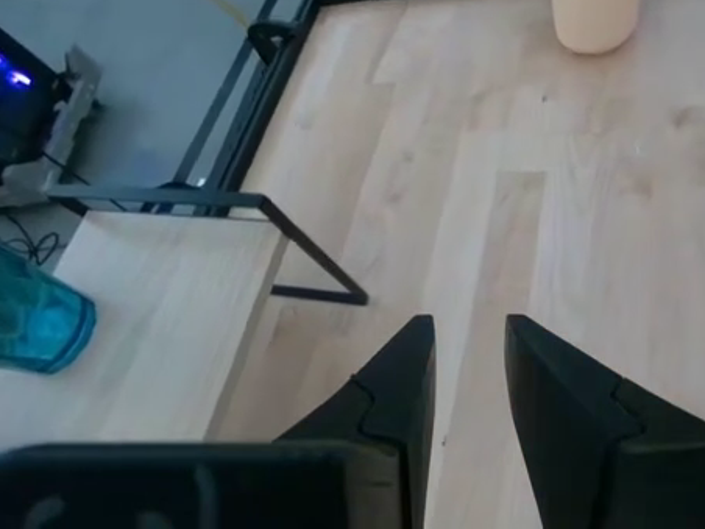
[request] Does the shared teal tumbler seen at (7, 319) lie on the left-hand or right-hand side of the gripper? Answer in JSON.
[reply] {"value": "left"}
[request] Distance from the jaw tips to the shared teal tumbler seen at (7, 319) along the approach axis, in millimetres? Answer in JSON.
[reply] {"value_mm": 172}
